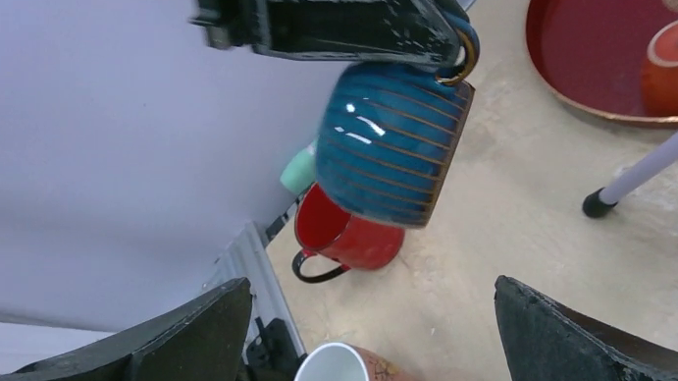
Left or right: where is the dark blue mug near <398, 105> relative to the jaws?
For the dark blue mug near <398, 105>, it's right.
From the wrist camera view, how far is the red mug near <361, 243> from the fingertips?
About 27.2 centimetres.
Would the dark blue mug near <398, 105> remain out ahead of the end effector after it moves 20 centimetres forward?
No.
